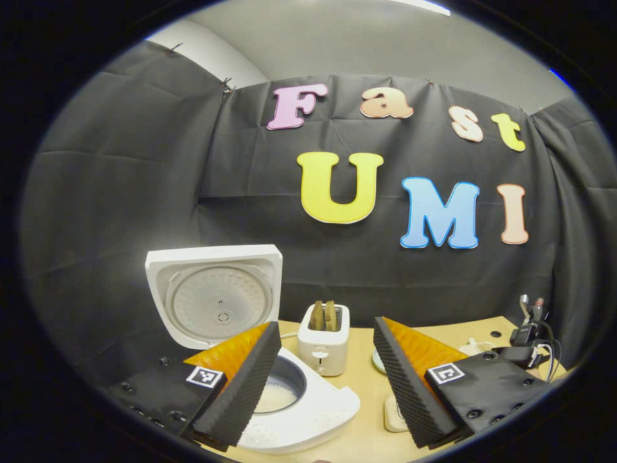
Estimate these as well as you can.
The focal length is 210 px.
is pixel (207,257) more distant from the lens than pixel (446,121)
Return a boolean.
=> False
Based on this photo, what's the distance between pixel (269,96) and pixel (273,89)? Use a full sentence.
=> The segment joining pixel (269,96) and pixel (273,89) has a length of 76 mm.
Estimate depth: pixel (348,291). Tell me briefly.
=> The camera sees pixel (348,291) at a depth of 811 mm.
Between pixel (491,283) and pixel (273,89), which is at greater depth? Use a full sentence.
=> Between pixel (491,283) and pixel (273,89), the object deeper in the scene is pixel (273,89).
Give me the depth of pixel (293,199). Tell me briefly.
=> Measured from the camera, pixel (293,199) is 853 mm away.
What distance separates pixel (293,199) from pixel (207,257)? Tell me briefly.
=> The straight-line distance between pixel (293,199) and pixel (207,257) is 584 mm.
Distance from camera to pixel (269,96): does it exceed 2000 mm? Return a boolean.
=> False
